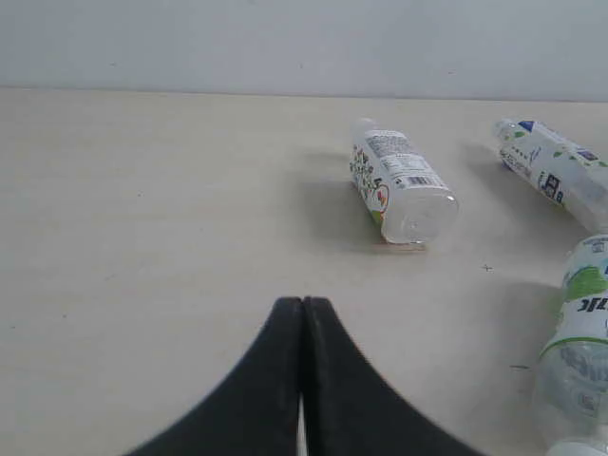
From where this photo was taken, how far away is the point at x=541, y=88? Answer in a sentence. Answer: The point at x=541, y=88 sits about 80.1 cm away.
whats closer to the camera the point at x=311, y=408 or the point at x=488, y=438
Answer in a sentence. Answer: It looks like the point at x=311, y=408 is nearer.
Depth-wise, how much farther is the point at x=484, y=152 than the point at x=588, y=279? Answer in a sentence. Answer: The gap is 29.7 cm.
depth of the point at x=572, y=18
Tell me briefly. Answer: Depth: 73.2 cm.
Please determine how far apart the point at x=588, y=279 and the point at x=541, y=88 are. Tell me briefly. Answer: Best guess: 57.8 cm.
Find the distance between the point at x=560, y=394 and the point at x=484, y=152. Tell me briefly. Answer: Straight line: 39.9 cm.
How far are the point at x=488, y=438 and the point at x=572, y=18 from each other? Tell me briefly. Answer: Straight line: 69.0 cm.
At what distance from the camera does the point at x=560, y=394 appear? Answer in a sentence. Answer: That's 27.8 cm.
